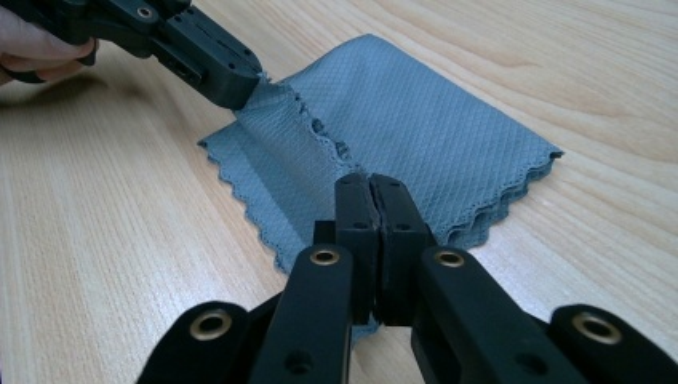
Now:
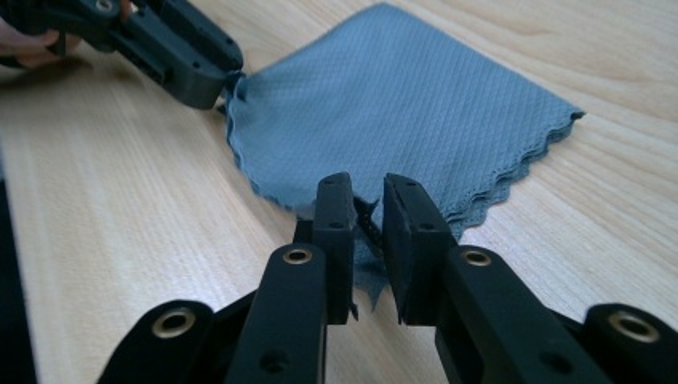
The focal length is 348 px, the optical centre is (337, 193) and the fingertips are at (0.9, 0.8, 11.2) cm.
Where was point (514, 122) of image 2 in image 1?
[494, 158]
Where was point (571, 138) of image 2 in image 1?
[551, 176]
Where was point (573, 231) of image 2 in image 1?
[551, 275]
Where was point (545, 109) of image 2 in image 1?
[524, 146]
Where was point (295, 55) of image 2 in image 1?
[282, 83]
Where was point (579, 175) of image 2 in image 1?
[559, 215]
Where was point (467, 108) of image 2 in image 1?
[448, 142]
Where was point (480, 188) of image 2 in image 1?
[458, 220]
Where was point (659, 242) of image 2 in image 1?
[638, 288]
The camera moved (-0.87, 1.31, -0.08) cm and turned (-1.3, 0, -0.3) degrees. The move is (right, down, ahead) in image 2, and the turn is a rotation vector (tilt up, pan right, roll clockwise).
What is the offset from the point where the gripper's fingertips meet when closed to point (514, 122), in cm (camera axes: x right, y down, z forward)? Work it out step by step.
Match in image 1: (494, 158)
Lens distortion: small
Without the rotation = (494, 158) rotated by (1.3, 0, 0.3) degrees = (495, 151)
Parallax in y = 151 − 122 = 29 px
Pixels from centre = 151 − 193 = -42 px
Depth = (focal length × move down − pixels from centre × move ahead) / parallax = (348 × 1.31 − (-42) × (-0.08)) / 29 = (455.88 − 3.36) / 29 = 452.52 / 29 = 15.6 cm
Right of the camera = (x − centre x) × depth / focal length = (514 − 337) × 15.6 / 348 = 7.9 cm
Down from the camera = (y − centre y) × depth / focal length = (122 − 193) × 15.6 / 348 = -3.2 cm
Offset = (right, down, depth) − fingertips = (7.9, -3.2, 15.6) − (0.9, 0.8, 11.2) = (7.0, -4.0, 4.4) cm
Between the fingers? no
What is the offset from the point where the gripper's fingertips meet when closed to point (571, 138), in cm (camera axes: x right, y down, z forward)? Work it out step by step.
Match in image 1: (551, 176)
Lens distortion: small
Without the rotation = (551, 176) rotated by (1.3, 0, 0.3) degrees = (551, 169)
Parallax in y = 169 − 138 = 31 px
Pixels from centre = 169 − 193 = -24 px
Depth = (focal length × move down − pixels from centre × move ahead) / parallax = (348 × 1.31 − (-24) × (-0.08)) / 31 = (455.88 − 1.92) / 31 = 453.96 / 31 = 14.6 cm
Right of the camera = (x − centre x) × depth / focal length = (571 − 337) × 14.6 / 348 = 9.8 cm
Down from the camera = (y − centre y) × depth / focal length = (138 − 193) × 14.6 / 348 = -2.3 cm
Offset = (right, down, depth) − fingertips = (9.8, -2.3, 14.6) − (0.9, 0.8, 11.2) = (8.9, -3.1, 3.4) cm
Between the fingers? no
